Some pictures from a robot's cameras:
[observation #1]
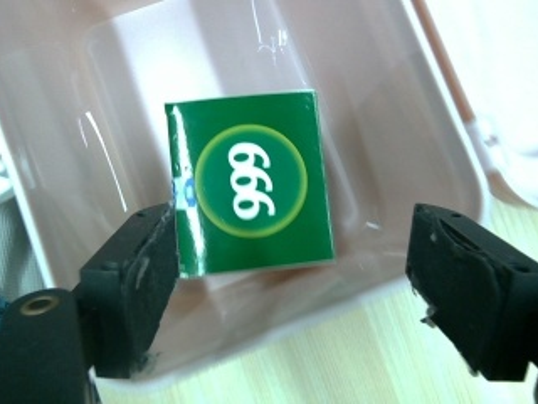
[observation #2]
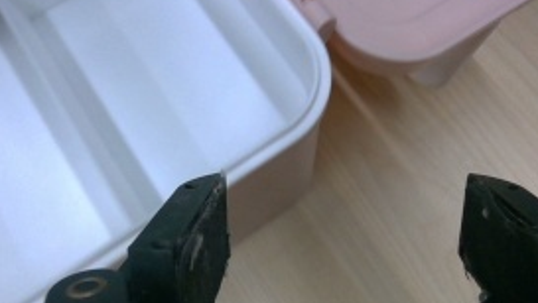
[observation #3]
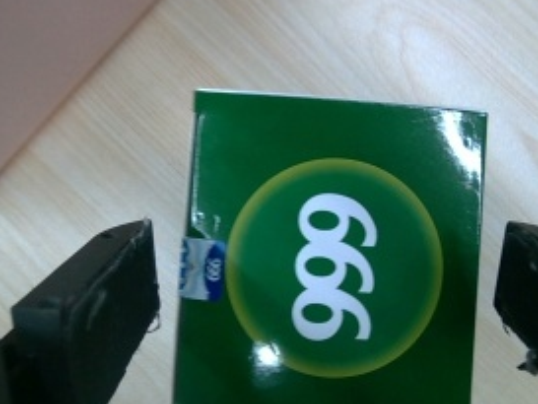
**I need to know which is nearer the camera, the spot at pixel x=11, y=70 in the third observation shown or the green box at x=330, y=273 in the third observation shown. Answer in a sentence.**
Of the green box at x=330, y=273 in the third observation shown and the spot at pixel x=11, y=70 in the third observation shown, the one nearer the lens is the green box at x=330, y=273 in the third observation shown.

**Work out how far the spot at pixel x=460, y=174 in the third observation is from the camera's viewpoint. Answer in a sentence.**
Relative to the camera, the spot at pixel x=460, y=174 in the third observation sits at a depth of 0.107 meters.

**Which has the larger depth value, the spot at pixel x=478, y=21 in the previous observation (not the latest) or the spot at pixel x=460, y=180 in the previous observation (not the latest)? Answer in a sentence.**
Seen from the camera, of the spot at pixel x=478, y=21 in the previous observation (not the latest) and the spot at pixel x=460, y=180 in the previous observation (not the latest) the further one is the spot at pixel x=460, y=180 in the previous observation (not the latest).

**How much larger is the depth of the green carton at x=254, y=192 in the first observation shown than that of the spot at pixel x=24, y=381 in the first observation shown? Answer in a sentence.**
The green carton at x=254, y=192 in the first observation shown is more remote from the camera than the spot at pixel x=24, y=381 in the first observation shown by 0.131 meters.

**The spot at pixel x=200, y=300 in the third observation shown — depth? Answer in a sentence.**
Looking through the camera, the spot at pixel x=200, y=300 in the third observation shown is about 0.108 meters away.

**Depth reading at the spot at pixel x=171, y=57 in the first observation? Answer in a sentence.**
Looking through the camera, the spot at pixel x=171, y=57 in the first observation is about 0.255 meters away.

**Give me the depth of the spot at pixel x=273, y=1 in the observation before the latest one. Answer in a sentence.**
The range from the camera to the spot at pixel x=273, y=1 in the observation before the latest one is 0.143 meters.

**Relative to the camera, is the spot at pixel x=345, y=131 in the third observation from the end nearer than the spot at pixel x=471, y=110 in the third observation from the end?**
No.

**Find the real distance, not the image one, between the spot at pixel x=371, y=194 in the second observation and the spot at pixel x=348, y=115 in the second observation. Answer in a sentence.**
distance from the spot at pixel x=371, y=194 in the second observation to the spot at pixel x=348, y=115 in the second observation is roughly 0.052 meters

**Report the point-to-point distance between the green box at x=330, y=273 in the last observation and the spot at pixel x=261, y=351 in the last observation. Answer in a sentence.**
The direct distance between the green box at x=330, y=273 in the last observation and the spot at pixel x=261, y=351 in the last observation works out to 0.026 meters.

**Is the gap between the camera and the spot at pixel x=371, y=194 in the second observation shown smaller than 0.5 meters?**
Yes.

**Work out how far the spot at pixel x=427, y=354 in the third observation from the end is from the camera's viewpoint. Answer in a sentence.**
Looking through the camera, the spot at pixel x=427, y=354 in the third observation from the end is about 0.258 meters away.

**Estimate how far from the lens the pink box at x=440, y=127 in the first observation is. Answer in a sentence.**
The camera's distance to the pink box at x=440, y=127 in the first observation comes out to 0.147 meters.

